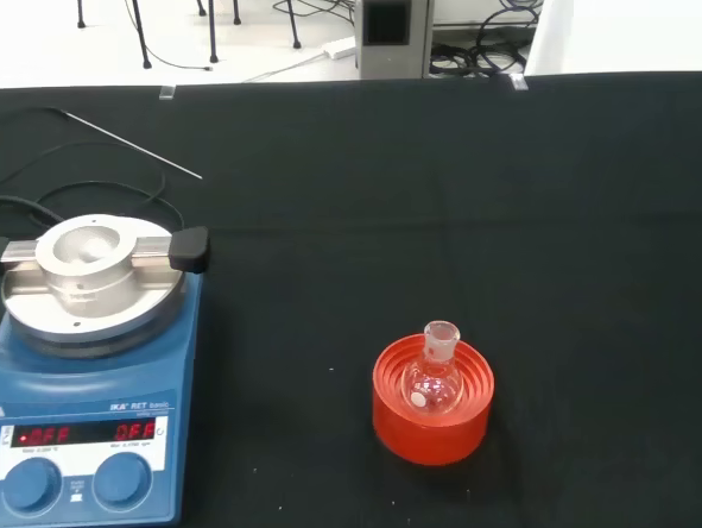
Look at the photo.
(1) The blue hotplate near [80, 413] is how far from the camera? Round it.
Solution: The z-distance from the camera to the blue hotplate near [80, 413] is 21 inches.
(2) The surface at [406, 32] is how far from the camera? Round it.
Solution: The z-distance from the camera to the surface at [406, 32] is 95 inches.
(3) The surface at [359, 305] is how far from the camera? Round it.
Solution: The z-distance from the camera to the surface at [359, 305] is 28 inches.
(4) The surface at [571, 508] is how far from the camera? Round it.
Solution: The z-distance from the camera to the surface at [571, 508] is 21 inches.
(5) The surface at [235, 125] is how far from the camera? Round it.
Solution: The z-distance from the camera to the surface at [235, 125] is 38 inches.
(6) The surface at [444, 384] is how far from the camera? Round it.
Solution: The z-distance from the camera to the surface at [444, 384] is 22 inches.
